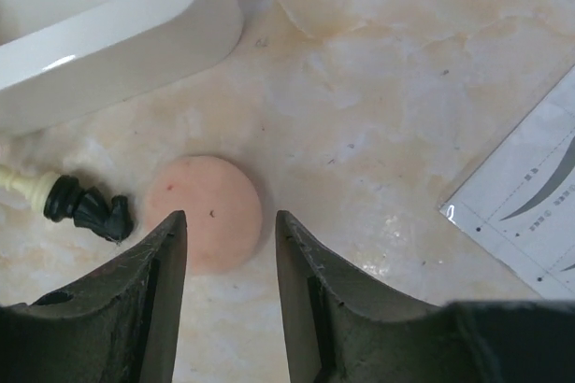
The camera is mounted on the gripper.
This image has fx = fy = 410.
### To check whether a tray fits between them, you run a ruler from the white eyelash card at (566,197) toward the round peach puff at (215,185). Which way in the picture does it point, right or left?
left

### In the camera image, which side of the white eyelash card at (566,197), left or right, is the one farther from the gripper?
right

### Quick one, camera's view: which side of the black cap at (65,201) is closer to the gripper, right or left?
right

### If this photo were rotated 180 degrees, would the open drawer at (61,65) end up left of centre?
no

